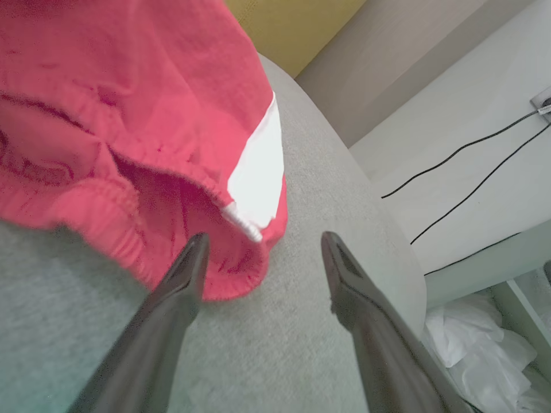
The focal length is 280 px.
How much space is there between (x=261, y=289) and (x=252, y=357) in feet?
0.138

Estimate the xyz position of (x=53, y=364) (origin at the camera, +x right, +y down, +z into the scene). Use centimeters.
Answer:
(-7.1, 5.1, 8.2)

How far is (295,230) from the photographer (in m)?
0.241

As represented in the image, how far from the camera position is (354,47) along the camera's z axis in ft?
2.349

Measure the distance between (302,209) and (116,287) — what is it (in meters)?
0.186

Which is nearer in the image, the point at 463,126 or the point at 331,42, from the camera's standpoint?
the point at 331,42

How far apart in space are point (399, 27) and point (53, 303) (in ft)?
2.676

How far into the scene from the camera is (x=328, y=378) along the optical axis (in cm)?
19.2

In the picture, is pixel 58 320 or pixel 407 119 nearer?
pixel 58 320

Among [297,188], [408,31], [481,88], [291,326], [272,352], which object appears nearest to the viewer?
[272,352]

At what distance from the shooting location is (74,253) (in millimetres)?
100

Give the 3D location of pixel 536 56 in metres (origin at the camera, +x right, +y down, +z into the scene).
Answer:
(0.706, -0.406, 0.763)

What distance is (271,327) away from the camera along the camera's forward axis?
171 millimetres

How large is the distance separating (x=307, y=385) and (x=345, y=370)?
2.05 inches

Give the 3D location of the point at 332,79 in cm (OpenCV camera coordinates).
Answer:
(14.8, -33.4, 75.5)

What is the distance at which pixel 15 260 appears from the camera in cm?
8.6

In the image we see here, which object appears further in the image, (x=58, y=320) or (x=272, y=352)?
(x=272, y=352)

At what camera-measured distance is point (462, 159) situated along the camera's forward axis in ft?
2.857

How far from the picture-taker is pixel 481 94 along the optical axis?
0.829 m

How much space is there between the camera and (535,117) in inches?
30.88

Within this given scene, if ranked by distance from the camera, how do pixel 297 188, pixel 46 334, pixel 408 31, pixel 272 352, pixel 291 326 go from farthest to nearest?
1. pixel 408 31
2. pixel 297 188
3. pixel 291 326
4. pixel 272 352
5. pixel 46 334

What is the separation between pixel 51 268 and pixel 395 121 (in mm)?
1012

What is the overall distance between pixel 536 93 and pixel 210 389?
1.059 meters
